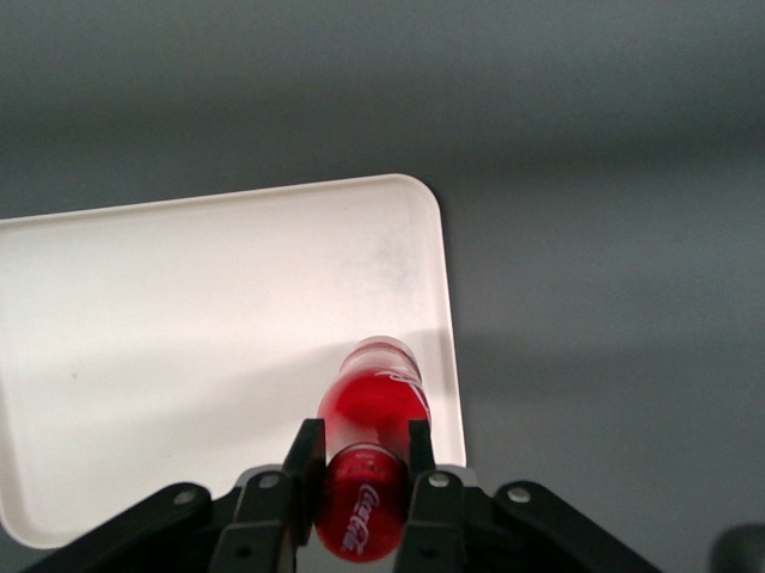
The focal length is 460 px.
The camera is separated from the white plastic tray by 36.3cm.
